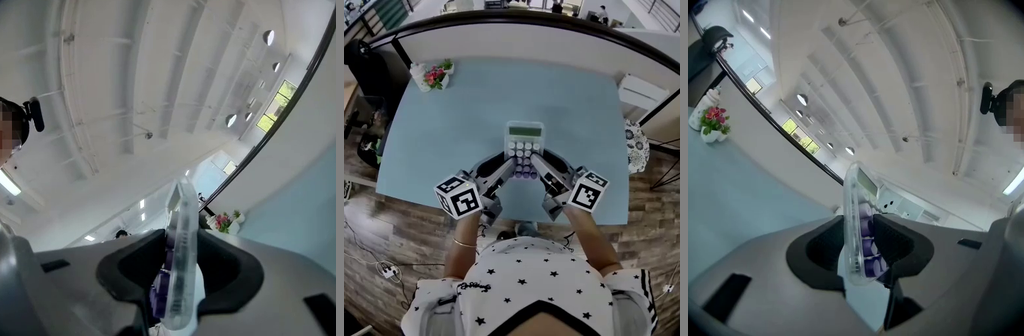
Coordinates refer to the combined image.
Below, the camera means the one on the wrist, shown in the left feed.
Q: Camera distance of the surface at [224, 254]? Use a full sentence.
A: The surface at [224, 254] appears at a camera distance of 6.0 cm.
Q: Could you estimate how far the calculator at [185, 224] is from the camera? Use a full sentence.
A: From where the picture was taken, the calculator at [185, 224] is about 9.5 cm away.
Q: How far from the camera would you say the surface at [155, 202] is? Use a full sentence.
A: Seen from the camera, the surface at [155, 202] lies at a depth of 516.6 cm.
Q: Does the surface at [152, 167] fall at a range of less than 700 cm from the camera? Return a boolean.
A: True
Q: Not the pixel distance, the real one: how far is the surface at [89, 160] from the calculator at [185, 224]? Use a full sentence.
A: Taking depth into account, the surface at [89, 160] and the calculator at [185, 224] are 281.0 cm apart.
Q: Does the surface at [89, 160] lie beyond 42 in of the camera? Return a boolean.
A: True
